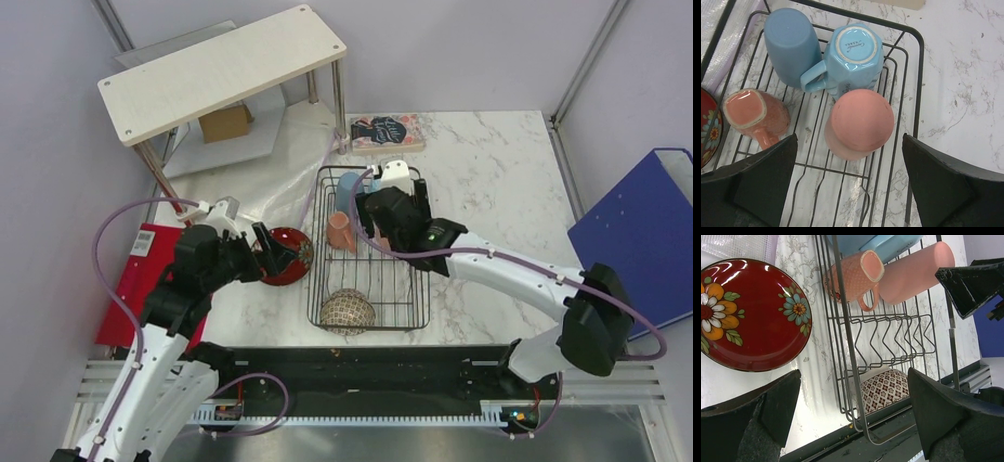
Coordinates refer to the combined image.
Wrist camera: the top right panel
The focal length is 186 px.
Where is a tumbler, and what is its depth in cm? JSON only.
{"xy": [861, 120], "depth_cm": 17.1}
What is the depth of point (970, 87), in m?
0.37
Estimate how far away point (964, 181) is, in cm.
6.9
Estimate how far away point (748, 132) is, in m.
0.21
